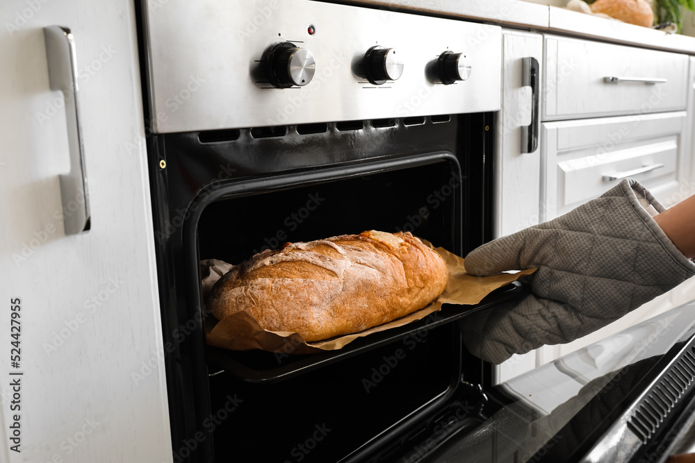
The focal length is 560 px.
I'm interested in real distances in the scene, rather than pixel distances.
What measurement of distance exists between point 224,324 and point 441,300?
386 millimetres

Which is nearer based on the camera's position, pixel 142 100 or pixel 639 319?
pixel 142 100

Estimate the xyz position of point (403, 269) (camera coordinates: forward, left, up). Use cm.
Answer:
(86, -9, -6)

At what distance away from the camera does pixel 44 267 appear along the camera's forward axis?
56cm

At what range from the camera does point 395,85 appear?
868 millimetres

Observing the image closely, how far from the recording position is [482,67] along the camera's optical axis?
1.01 m

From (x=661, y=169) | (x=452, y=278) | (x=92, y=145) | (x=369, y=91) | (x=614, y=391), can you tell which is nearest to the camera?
(x=92, y=145)

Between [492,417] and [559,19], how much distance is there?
0.83 metres

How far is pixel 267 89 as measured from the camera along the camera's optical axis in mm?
711

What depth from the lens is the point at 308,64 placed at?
70 centimetres

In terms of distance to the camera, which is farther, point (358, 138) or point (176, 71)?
point (358, 138)

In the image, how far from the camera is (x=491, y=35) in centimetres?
102

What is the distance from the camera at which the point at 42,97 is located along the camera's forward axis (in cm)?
54

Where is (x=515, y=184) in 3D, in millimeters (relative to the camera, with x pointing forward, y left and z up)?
(1150, -345, 96)

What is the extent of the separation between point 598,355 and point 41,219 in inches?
30.0

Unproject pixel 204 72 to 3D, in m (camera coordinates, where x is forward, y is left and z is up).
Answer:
(0.65, 0.17, 0.19)

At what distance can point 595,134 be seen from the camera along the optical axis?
1368 millimetres

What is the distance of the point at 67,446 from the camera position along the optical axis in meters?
0.60

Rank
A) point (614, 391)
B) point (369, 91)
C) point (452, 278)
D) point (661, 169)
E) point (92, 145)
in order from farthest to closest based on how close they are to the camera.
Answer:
point (661, 169), point (452, 278), point (369, 91), point (614, 391), point (92, 145)

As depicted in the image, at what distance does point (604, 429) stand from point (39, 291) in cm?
61

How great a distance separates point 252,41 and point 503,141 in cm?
59

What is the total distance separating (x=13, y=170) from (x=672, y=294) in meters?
1.99

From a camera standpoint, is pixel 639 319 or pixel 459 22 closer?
pixel 459 22
